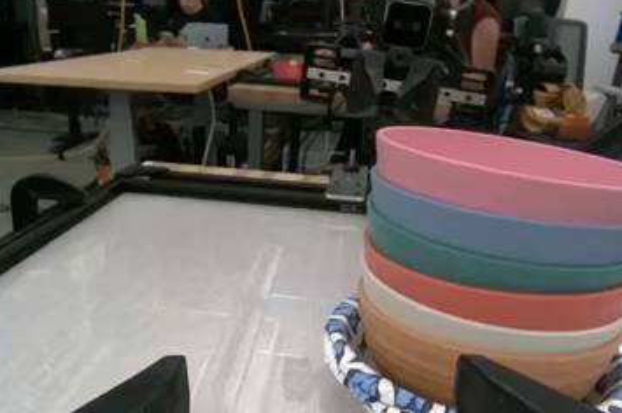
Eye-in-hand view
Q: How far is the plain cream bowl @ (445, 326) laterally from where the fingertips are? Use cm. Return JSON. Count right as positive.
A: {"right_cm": 7.7}
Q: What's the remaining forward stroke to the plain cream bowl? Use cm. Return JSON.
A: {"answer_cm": 16.2}
